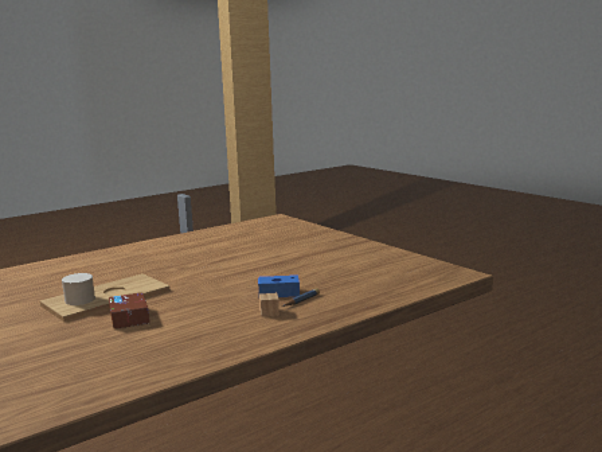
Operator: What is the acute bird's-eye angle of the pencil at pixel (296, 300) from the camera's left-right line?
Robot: 48°.
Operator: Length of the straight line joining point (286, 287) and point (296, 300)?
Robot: 0.041 meters.
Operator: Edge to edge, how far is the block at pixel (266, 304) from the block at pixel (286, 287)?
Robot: 0.051 meters.
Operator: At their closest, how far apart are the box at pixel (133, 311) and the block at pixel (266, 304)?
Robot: 0.167 meters.
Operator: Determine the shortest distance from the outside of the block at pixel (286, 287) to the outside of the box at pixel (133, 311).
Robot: 0.180 meters.
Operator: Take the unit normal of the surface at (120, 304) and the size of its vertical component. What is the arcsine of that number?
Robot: 89°.
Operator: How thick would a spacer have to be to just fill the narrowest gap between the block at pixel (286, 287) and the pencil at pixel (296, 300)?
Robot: 0.012 meters.
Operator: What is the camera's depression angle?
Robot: 14°.
